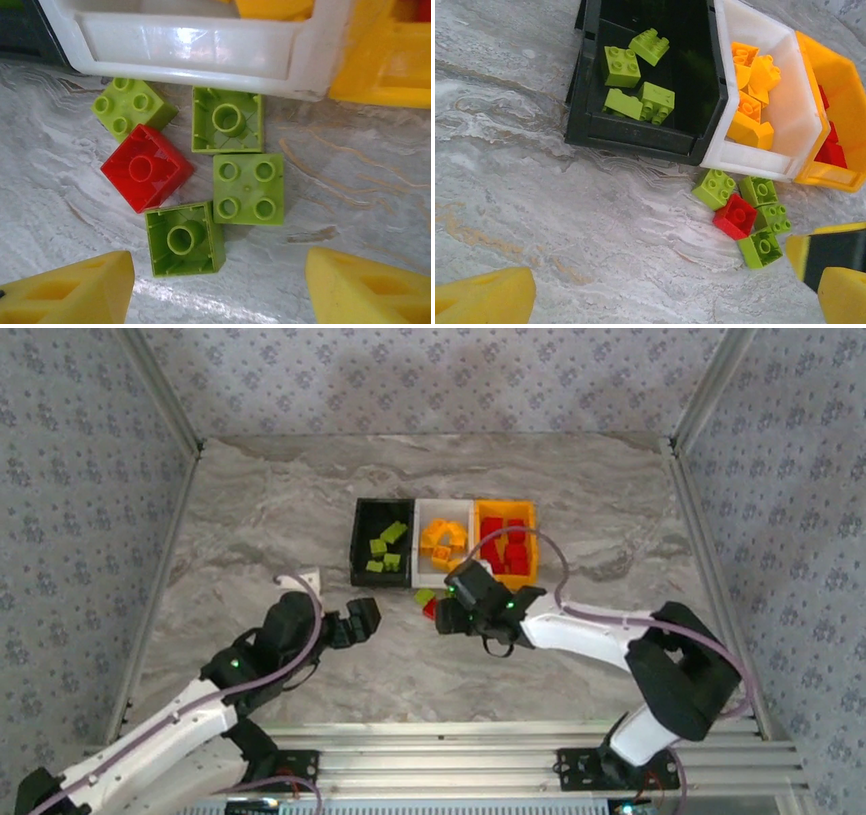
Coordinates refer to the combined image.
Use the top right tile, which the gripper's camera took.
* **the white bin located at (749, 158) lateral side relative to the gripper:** right
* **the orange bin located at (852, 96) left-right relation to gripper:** right
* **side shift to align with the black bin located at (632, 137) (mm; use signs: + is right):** -35
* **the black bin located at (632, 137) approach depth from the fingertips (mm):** 154
